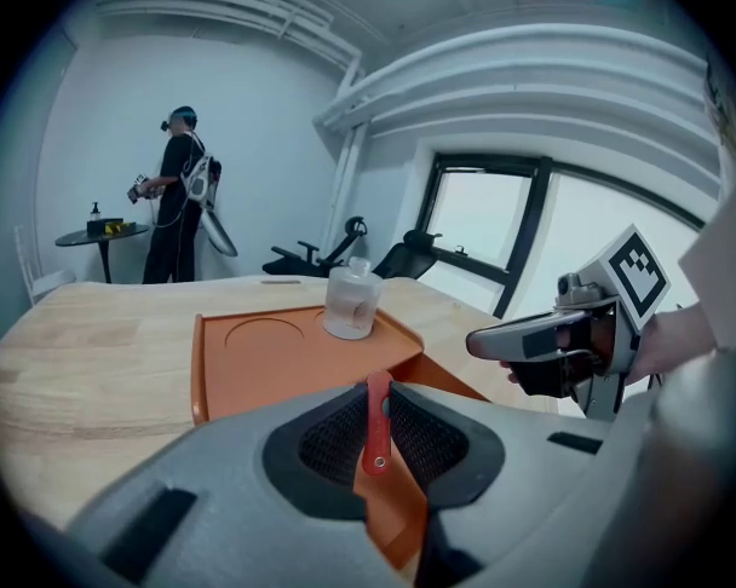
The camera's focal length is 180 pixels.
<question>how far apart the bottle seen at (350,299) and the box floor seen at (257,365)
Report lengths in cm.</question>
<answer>~11.0 centimeters.</answer>
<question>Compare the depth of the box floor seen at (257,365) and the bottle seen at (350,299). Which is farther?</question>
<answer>The bottle.</answer>
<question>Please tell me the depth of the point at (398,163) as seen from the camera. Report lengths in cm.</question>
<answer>~138.1 centimeters.</answer>
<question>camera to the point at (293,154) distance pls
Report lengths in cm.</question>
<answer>~155.4 centimeters.</answer>
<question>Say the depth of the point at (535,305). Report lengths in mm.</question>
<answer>~985 millimeters.</answer>
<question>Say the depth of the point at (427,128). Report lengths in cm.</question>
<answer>~113.6 centimeters.</answer>
